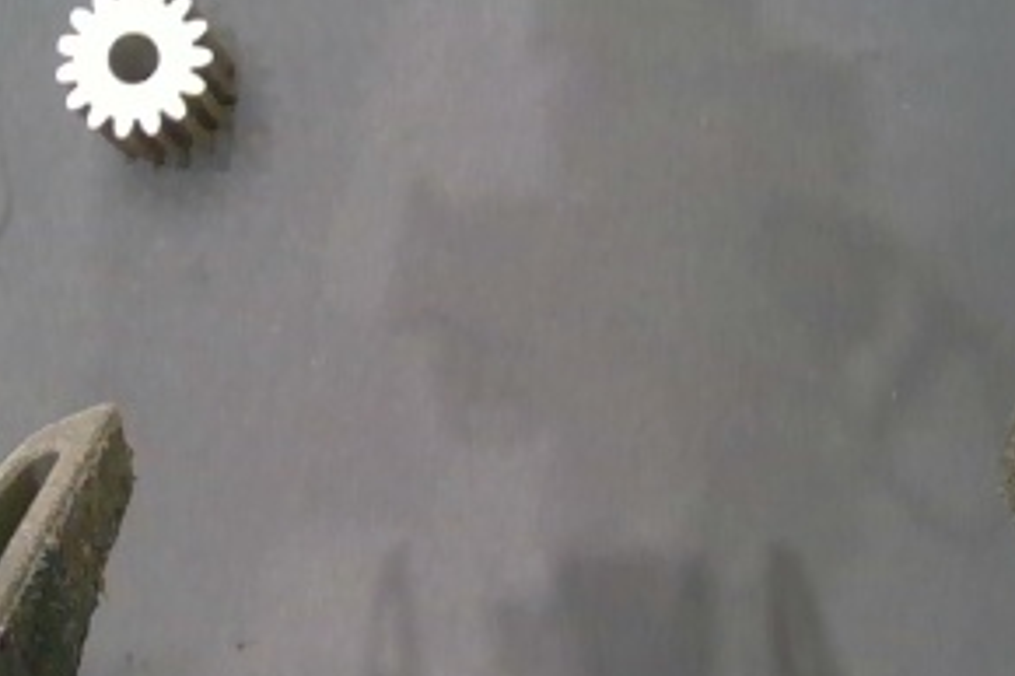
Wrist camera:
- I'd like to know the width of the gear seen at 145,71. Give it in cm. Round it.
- 4 centimeters
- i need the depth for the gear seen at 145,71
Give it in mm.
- 307 millimeters
